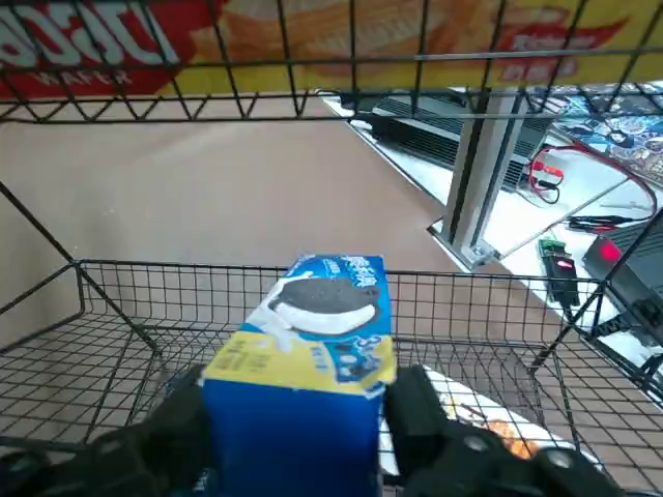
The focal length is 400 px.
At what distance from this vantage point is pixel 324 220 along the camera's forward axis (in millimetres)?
555

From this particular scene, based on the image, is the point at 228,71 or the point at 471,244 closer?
the point at 228,71

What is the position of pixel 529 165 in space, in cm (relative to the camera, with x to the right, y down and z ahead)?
(26.2, -11.8, 53.5)

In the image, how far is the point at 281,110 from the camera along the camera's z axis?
73.2 cm

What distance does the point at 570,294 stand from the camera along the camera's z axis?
0.45 meters

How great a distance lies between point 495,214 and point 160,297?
1.475 feet

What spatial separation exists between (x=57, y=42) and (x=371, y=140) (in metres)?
0.60

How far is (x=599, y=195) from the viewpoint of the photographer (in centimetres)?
55.4

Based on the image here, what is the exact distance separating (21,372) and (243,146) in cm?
43.4

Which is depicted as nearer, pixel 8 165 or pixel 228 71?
pixel 228 71

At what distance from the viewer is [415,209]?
554 mm

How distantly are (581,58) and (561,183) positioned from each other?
56.9 centimetres

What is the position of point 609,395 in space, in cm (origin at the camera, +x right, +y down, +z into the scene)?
(26.6, 13.8, 38.5)

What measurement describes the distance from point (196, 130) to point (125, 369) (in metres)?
0.44

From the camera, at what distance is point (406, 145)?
63.4 centimetres

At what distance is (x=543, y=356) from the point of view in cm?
36.9

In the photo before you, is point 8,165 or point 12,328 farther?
point 8,165

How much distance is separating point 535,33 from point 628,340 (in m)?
0.46

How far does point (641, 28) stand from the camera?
0.237ft

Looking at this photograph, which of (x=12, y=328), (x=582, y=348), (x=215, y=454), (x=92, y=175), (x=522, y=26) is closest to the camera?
(x=522, y=26)

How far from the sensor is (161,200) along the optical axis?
601 mm

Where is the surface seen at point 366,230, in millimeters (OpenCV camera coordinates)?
(42, -30, 537)

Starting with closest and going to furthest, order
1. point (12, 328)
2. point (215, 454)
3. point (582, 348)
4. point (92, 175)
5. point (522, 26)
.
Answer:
point (522, 26), point (215, 454), point (582, 348), point (12, 328), point (92, 175)
